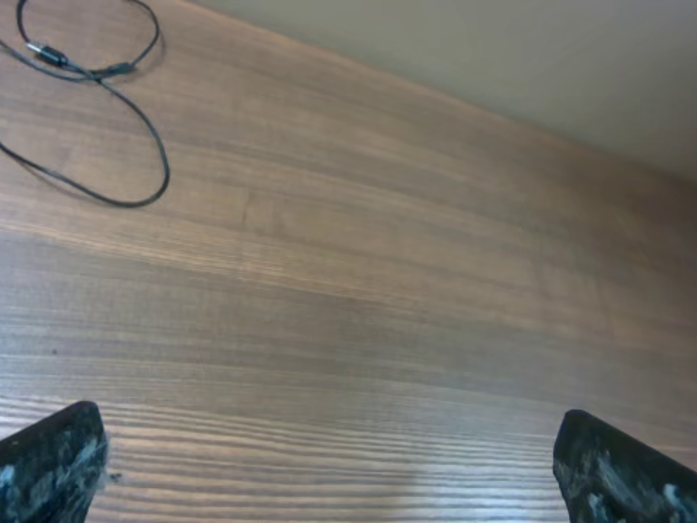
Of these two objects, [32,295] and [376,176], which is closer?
[32,295]

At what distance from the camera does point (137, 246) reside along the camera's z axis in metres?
0.394

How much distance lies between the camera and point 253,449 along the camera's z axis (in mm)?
352

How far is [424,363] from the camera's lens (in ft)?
1.498

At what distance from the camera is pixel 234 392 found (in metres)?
0.367

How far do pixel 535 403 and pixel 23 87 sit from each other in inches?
22.99

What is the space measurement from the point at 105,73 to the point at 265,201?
0.684 feet

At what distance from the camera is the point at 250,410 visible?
0.365 metres

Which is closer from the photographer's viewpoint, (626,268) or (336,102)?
(336,102)

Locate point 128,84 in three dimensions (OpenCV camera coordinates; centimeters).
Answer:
(-22.6, -18.1, 47.5)

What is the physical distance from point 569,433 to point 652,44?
2.611 ft

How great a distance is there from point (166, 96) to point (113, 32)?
100 millimetres

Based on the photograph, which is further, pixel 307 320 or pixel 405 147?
pixel 405 147

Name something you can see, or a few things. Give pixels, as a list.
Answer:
- cables (53, 57)

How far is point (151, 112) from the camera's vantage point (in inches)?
18.48

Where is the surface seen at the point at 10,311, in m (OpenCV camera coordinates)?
(-0.242, 0.036, 0.328)

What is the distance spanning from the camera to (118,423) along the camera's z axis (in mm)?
322

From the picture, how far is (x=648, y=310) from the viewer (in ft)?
2.161
